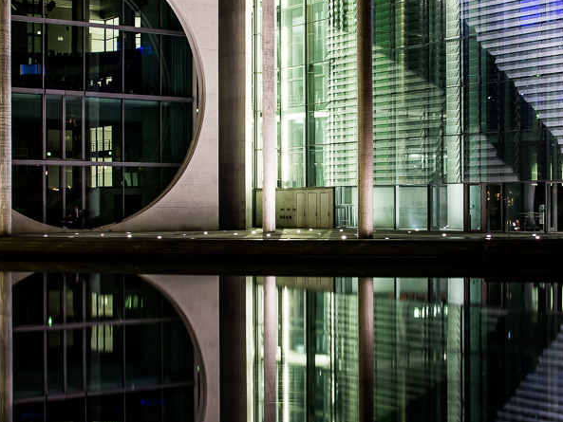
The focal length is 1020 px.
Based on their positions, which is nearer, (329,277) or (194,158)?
(329,277)

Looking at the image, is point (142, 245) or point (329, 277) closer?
point (329, 277)

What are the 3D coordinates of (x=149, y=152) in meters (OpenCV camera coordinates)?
(-4.05, -1.81, 31.56)

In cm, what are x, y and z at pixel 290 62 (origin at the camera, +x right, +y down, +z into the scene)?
(28, -494, 3378)

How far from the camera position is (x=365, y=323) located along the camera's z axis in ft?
35.5

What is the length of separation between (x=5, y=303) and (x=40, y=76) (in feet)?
57.2

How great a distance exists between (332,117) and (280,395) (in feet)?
84.6

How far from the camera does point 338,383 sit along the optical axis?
722cm

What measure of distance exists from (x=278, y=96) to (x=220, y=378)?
27.4 m

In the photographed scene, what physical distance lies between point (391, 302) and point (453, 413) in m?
7.17

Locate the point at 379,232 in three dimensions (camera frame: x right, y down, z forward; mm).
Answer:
(2762, 616, 28838)

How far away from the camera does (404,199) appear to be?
30.1 metres

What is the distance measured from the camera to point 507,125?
26.7m

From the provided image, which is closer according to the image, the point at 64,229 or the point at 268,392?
the point at 268,392

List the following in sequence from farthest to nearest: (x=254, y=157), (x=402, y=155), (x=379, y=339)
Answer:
1. (x=254, y=157)
2. (x=402, y=155)
3. (x=379, y=339)

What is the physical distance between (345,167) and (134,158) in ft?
21.4

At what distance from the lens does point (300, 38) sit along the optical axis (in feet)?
110

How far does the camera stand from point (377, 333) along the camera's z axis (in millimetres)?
9982

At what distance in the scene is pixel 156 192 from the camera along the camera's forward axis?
3164 centimetres

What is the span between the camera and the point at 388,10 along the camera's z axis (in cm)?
2986

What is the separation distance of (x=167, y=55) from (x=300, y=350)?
78.7 ft

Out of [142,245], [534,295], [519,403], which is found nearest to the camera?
[519,403]

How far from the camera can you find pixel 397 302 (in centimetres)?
1343
